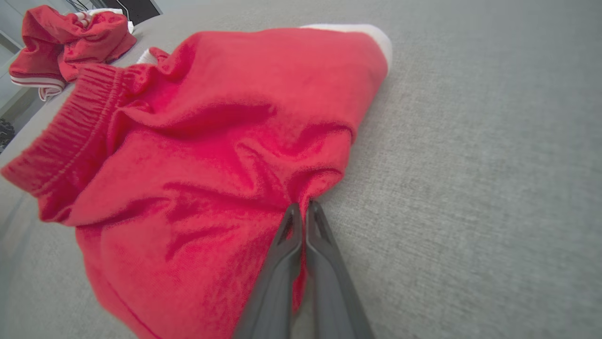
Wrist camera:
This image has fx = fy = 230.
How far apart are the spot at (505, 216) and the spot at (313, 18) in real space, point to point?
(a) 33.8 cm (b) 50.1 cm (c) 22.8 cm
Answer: (c)
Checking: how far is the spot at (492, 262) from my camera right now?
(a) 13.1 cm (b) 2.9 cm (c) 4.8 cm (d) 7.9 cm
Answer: (d)
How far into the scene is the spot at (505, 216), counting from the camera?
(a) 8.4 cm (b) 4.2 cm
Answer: (a)
